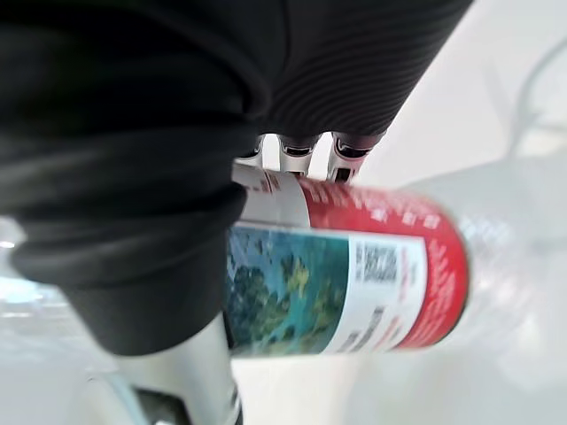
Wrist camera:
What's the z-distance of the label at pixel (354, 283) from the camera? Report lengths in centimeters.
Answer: The camera is separated from the label at pixel (354, 283) by 10 cm.
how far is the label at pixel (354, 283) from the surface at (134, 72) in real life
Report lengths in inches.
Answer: The distance separating the surface at (134, 72) and the label at pixel (354, 283) is roughly 3 in.
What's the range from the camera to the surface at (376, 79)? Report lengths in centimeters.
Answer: The distance from the camera to the surface at (376, 79) is 6 cm.
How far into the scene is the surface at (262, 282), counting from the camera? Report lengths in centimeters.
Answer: The distance from the camera to the surface at (262, 282) is 8 cm.
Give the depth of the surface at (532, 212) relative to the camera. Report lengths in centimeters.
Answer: The estimated depth of the surface at (532, 212) from the camera is 14 cm.
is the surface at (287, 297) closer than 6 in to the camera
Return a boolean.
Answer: true
